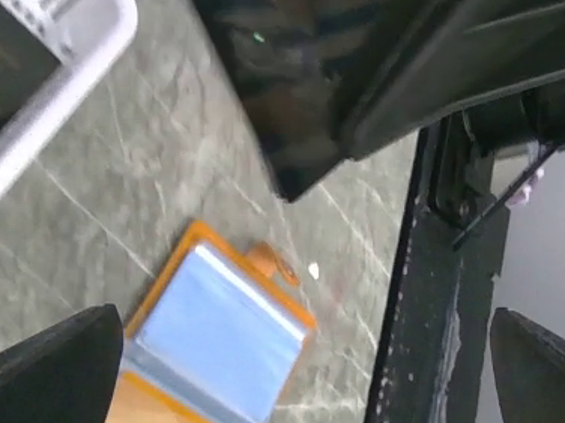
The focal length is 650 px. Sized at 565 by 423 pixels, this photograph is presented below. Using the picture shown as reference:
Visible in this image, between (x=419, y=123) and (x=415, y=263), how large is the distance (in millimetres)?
337

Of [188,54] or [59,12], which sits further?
[188,54]

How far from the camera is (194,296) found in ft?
1.123

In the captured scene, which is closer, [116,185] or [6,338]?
[6,338]

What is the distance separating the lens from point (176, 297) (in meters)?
0.336

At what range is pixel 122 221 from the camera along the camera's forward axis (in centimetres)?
33.6

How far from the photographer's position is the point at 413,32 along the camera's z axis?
0.137 meters

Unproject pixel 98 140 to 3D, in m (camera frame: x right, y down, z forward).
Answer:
(-0.091, -0.035, 0.334)

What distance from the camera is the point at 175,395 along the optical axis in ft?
1.084

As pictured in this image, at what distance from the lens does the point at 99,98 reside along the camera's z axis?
338 mm

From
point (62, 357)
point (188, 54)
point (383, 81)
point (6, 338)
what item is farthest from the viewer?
point (188, 54)

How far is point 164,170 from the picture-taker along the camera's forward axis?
0.356m

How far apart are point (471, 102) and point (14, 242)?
8.74 inches

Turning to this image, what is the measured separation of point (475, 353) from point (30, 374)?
46.1cm

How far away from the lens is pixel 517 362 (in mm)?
125

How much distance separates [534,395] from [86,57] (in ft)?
0.807

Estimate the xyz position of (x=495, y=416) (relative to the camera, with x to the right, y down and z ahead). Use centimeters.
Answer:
(17.9, 17.2, 52.5)

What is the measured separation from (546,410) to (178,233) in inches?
10.63

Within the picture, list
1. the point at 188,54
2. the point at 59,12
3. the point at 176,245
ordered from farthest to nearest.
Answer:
the point at 188,54, the point at 176,245, the point at 59,12

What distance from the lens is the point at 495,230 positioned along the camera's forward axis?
0.557 metres

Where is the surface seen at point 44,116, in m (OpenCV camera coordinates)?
(-0.097, -0.039, 0.274)

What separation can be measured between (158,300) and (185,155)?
0.084 m

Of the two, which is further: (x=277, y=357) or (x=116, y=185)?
(x=277, y=357)
